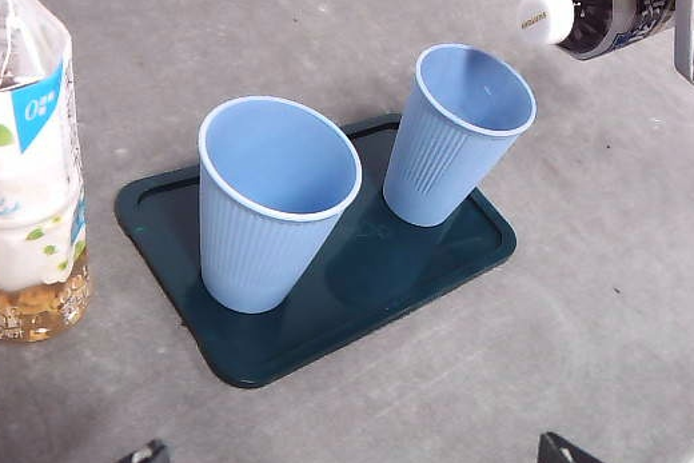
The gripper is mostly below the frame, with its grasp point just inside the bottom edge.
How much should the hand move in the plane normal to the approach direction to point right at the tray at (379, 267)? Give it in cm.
Right: 1.6 cm / down: 5.2 cm

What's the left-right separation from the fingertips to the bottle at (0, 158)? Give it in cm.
Left: 12.8 cm

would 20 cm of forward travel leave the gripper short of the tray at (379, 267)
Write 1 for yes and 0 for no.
1

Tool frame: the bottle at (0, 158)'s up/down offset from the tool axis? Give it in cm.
Up: 4.5 cm

